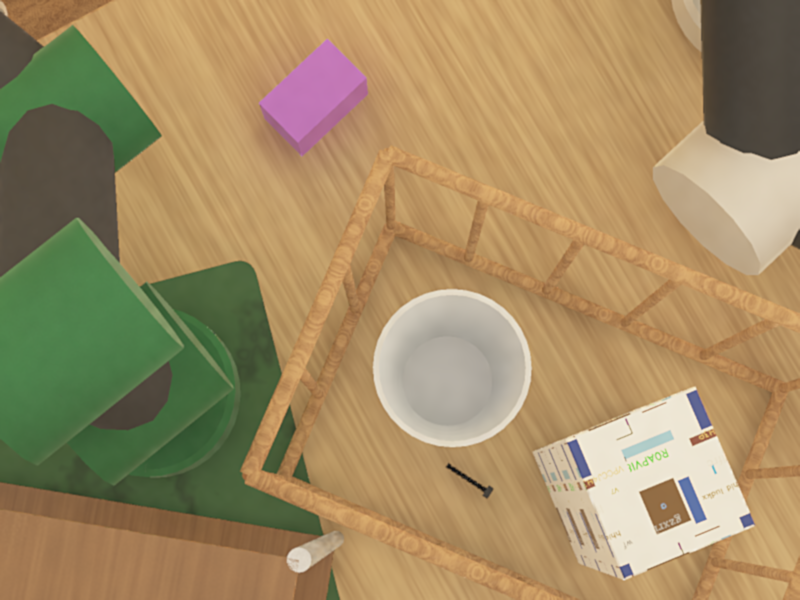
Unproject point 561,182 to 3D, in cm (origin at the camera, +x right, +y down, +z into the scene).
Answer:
(10.0, -7.3, 91.0)

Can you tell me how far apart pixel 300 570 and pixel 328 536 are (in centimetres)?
18.9

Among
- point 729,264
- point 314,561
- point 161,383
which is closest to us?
point 314,561

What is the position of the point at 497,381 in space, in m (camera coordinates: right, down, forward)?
(0.058, 0.048, 0.871)

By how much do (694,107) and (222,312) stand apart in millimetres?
318

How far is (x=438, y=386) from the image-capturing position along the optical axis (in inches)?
34.91

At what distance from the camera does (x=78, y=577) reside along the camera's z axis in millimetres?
568

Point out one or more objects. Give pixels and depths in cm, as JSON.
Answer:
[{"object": "box", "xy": [644, 487], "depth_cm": 70.0}, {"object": "cup", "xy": [452, 368], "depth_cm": 88.8}]

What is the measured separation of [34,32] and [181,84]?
633mm

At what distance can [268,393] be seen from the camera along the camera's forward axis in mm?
891

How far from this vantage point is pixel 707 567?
867mm

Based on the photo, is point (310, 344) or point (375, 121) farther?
point (375, 121)

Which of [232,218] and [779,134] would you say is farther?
[232,218]

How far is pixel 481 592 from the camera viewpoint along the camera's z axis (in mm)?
877

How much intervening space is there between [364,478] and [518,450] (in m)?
0.09

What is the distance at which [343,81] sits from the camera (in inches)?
34.70

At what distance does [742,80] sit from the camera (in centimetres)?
74.8

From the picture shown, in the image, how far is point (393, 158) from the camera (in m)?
0.70
